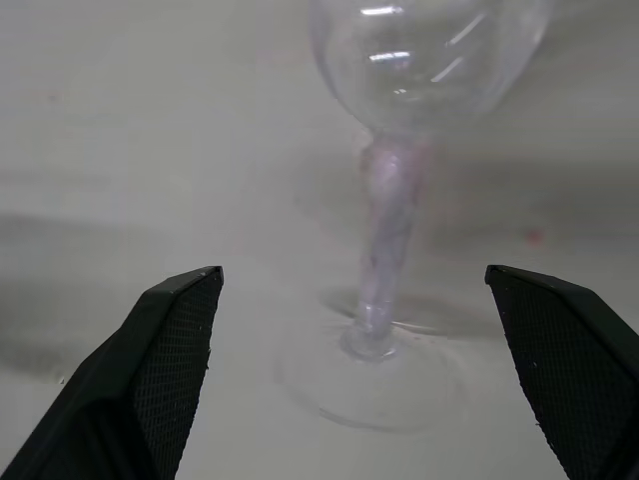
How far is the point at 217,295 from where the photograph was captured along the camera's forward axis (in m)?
0.100

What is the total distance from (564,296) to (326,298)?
0.115 m

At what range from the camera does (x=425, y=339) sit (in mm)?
168

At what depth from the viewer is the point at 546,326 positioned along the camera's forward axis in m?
0.079

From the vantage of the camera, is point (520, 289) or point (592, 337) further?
point (520, 289)

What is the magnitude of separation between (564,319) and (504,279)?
22mm

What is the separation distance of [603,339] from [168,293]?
0.077 m

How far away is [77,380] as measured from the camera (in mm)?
60

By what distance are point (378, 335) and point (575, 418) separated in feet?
0.356

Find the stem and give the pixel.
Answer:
[387,234]

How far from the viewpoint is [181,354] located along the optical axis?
7.5 cm

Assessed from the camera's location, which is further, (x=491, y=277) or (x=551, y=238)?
(x=551, y=238)

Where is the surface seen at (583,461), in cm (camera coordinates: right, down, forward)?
(4.6, 3.8, 6.7)

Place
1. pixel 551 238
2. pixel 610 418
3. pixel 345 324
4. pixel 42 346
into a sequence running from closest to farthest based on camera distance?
pixel 610 418, pixel 551 238, pixel 345 324, pixel 42 346

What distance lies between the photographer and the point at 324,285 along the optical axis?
179 millimetres

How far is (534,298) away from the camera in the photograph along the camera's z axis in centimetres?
8.3

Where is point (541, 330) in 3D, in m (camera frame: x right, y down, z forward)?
(0.046, 0.019, 0.080)

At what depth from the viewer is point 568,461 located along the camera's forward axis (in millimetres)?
70
